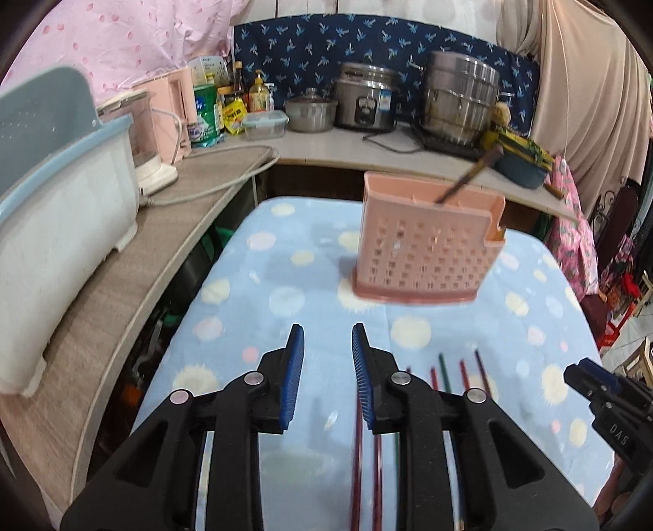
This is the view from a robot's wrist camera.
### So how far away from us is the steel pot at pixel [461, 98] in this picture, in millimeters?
574 millimetres

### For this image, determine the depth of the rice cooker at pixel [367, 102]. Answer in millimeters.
719 millimetres

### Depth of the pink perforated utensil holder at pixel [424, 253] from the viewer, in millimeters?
265 millimetres

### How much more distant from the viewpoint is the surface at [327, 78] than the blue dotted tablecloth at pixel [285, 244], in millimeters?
506 millimetres

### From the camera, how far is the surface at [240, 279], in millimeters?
340 millimetres

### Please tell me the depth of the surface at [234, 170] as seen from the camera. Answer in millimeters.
464 millimetres

